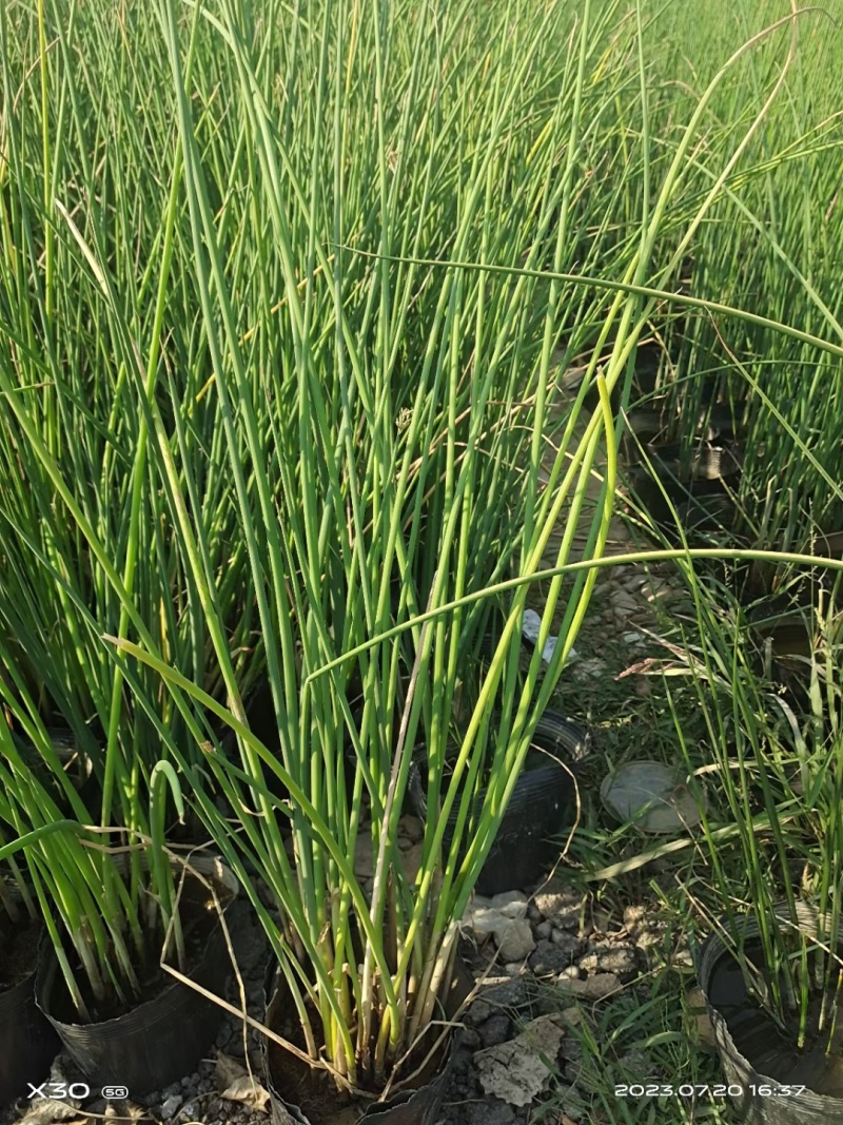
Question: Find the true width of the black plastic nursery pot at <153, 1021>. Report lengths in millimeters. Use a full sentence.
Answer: In reality, the black plastic nursery pot at <153, 1021> is 176mm wide.

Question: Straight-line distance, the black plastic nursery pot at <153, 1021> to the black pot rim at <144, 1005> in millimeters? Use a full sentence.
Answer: A straight line from the black plastic nursery pot at <153, 1021> to the black pot rim at <144, 1005> would be 17mm long.

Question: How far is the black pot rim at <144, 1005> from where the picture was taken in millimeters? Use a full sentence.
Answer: Measured from the camera, the black pot rim at <144, 1005> is 954mm away.

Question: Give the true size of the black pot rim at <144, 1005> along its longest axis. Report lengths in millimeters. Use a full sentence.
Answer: The estimate for the length of the black pot rim at <144, 1005> is 174mm.

